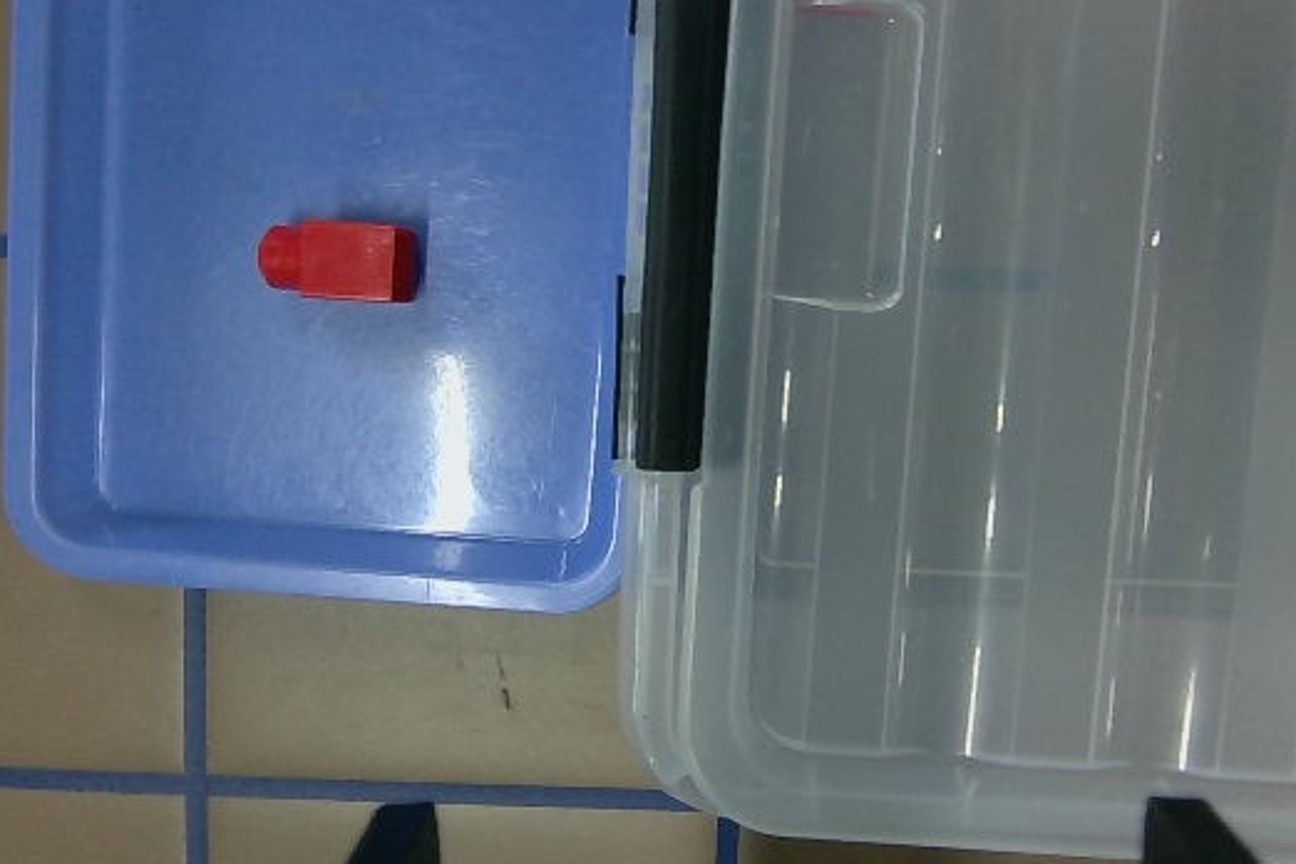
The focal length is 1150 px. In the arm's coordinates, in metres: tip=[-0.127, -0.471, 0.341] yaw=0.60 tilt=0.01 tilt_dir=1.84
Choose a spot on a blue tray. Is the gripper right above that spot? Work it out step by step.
Blue tray: pixel (301, 8)
Going straight down, the gripper lands at: (734, 458)
Gap right in the image ≈ -0.179 m
Gap up in the image ≈ 0.193 m
Image right, in the arm's axes = (cos(yaw), sin(yaw)) = (cos(0.60), sin(0.60)) = (0.825, 0.565)
Image up, in the arm's axes = (-sin(yaw), cos(yaw)) = (-0.565, 0.825)
Move = gap right · image right + gap up · image up = -0.179 · (0.825, 0.565) + 0.193 · (-0.565, 0.825) = (-0.257, 0.058) m
New position = tip + move = (-0.127, -0.471) + (-0.257, 0.058) = (-0.384, -0.413) m
Distance to move = √((-0.257)² + 0.058²) = 0.263 m
Lined up (within 0.02 m)? 0.263 ≥ 0.02, so no
